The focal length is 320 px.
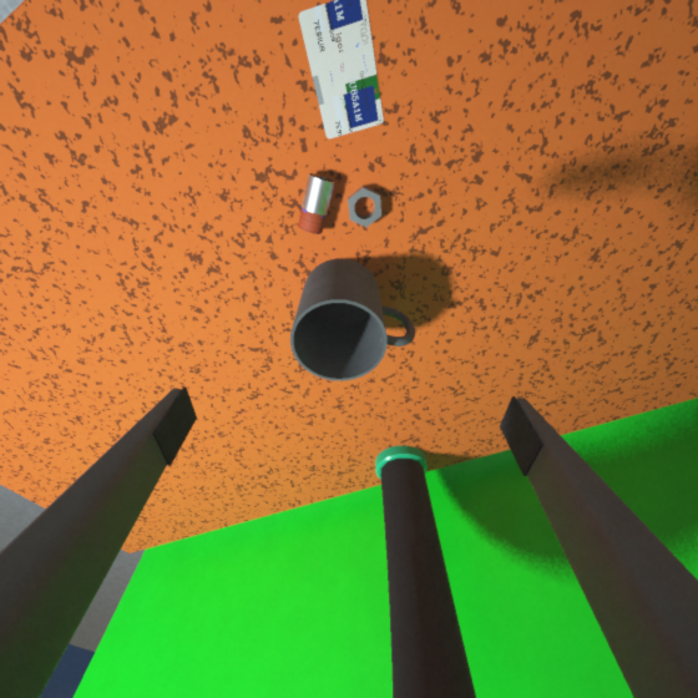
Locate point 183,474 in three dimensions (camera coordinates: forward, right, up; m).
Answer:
(0.593, -0.307, -0.233)

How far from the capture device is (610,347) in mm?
432

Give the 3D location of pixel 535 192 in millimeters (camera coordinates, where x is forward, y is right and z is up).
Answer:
(325, 190, 160)

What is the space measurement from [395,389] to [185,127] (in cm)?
38.9

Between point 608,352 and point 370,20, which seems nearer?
point 370,20

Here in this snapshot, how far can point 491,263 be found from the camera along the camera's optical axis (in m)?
0.367

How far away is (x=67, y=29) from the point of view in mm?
258

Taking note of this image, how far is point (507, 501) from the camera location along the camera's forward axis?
0.531 m

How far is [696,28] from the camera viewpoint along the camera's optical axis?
25.7 centimetres

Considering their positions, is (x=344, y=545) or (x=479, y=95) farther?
(x=344, y=545)

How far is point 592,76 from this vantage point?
27.4cm

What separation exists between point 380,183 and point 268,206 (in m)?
0.118

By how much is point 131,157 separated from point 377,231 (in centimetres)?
25.0

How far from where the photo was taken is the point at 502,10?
0.826ft

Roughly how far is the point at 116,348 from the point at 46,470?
36.2cm

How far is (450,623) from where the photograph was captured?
32.7cm

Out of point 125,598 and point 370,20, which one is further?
point 125,598
